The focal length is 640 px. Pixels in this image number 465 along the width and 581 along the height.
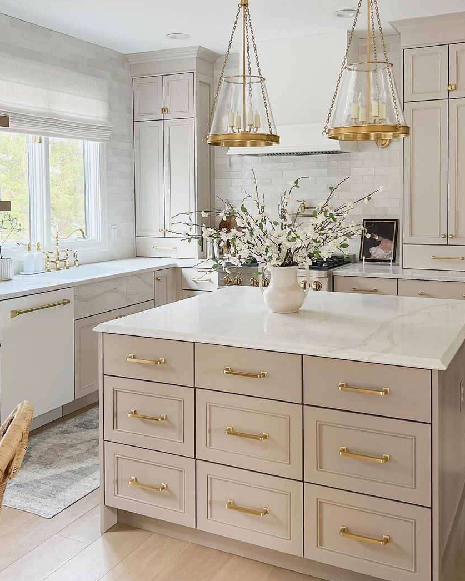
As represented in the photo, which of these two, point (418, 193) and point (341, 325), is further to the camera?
point (418, 193)

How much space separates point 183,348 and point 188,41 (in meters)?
3.37

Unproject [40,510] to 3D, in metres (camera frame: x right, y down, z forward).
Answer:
(-0.86, 0.99, 2.91)

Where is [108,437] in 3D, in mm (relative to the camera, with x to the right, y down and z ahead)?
(-515, 610, 2673)

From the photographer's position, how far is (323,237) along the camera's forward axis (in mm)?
2658

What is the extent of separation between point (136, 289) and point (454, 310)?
2.55 metres

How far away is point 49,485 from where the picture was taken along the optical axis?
3162 mm

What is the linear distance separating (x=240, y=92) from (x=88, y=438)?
2233mm

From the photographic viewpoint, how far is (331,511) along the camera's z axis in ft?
7.43

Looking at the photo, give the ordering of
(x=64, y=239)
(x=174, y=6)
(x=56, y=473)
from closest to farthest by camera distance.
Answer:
(x=56, y=473)
(x=174, y=6)
(x=64, y=239)

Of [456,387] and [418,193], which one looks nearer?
[456,387]

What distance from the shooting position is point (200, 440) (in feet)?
8.13

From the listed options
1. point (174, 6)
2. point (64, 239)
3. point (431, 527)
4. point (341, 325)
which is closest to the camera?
point (431, 527)

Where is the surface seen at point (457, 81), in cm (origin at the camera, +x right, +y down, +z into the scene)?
(151, -140, 432)

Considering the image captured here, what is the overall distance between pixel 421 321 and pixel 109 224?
339 centimetres

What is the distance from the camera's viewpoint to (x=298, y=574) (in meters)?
2.43

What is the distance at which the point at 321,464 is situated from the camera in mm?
2264

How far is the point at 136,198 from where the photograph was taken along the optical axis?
5.70m

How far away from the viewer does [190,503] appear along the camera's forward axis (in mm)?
2522

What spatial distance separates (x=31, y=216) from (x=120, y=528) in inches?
104

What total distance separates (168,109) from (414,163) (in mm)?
2137

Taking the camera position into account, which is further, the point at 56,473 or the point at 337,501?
the point at 56,473

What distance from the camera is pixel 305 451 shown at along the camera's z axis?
90.0 inches
